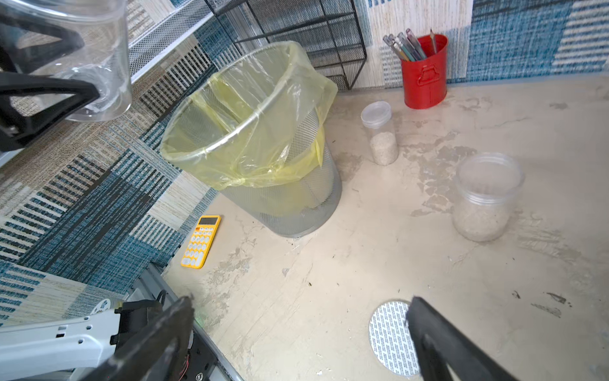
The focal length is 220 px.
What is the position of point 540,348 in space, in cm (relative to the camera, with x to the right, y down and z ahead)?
(27.2, 17.0, 25.9)

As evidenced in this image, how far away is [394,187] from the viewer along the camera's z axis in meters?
0.45

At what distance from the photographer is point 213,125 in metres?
0.45

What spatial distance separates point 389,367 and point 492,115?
470 mm

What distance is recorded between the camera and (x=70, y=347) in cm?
30.1

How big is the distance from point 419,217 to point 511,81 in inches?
14.20

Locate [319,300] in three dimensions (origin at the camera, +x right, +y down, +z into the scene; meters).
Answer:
(0.026, 0.183, 0.394)

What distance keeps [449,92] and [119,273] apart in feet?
3.23

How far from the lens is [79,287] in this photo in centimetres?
56.1

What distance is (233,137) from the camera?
263 millimetres

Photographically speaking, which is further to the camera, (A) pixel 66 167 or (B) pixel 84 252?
(B) pixel 84 252

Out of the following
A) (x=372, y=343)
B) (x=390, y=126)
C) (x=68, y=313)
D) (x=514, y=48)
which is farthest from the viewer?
(x=68, y=313)

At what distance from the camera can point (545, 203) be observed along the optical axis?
0.33 metres

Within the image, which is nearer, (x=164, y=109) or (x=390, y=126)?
(x=390, y=126)

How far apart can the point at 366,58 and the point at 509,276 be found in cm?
55.0

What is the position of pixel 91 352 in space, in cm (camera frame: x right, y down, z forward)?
(-30.7, 21.7, 31.2)

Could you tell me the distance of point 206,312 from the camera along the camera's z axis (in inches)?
19.04

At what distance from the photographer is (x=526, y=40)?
0.44 metres

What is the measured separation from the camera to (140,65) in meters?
0.53

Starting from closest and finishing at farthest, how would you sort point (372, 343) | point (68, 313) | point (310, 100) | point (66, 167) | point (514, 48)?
point (310, 100) → point (372, 343) → point (514, 48) → point (66, 167) → point (68, 313)

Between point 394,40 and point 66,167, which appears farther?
point 66,167

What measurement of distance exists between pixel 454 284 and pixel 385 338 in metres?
0.12

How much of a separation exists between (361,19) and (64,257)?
922 millimetres
